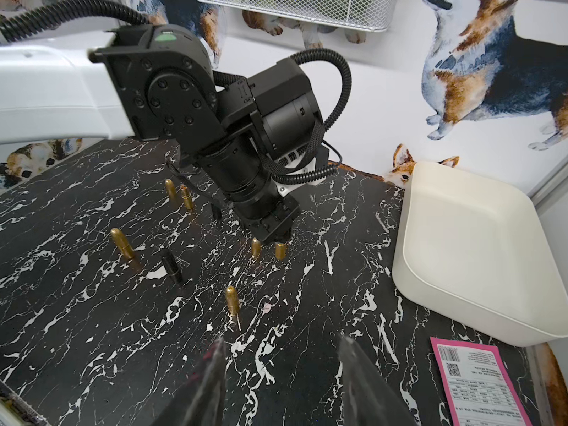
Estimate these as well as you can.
Align with the pink sheet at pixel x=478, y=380: left or right? -> Right.
Tell me whether the pink sheet is above or below the gripper axis in the wrist view, and how far. -> 28.3 centimetres down.
How far to go forward till I'm level with the pink sheet? -> ~15.9 centimetres.
